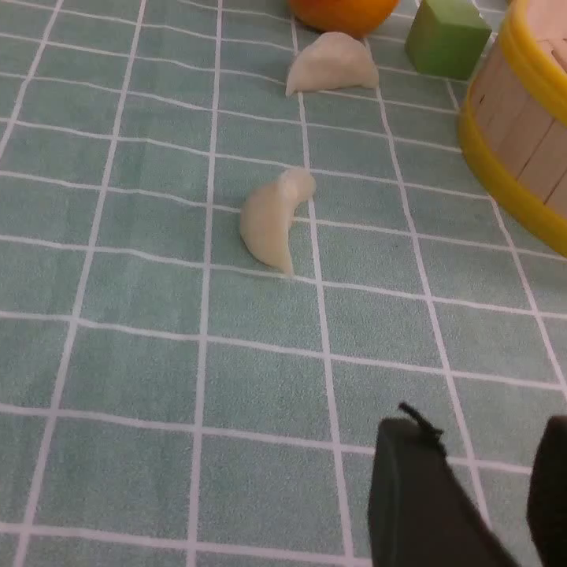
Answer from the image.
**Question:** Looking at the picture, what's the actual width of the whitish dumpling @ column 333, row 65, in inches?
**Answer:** around 1.2 inches

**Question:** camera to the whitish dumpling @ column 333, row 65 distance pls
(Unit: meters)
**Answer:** around 0.405 meters

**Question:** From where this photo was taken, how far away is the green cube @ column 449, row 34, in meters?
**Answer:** around 0.427 meters

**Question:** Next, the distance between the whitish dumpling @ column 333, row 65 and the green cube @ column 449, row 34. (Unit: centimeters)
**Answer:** around 8.0 centimeters

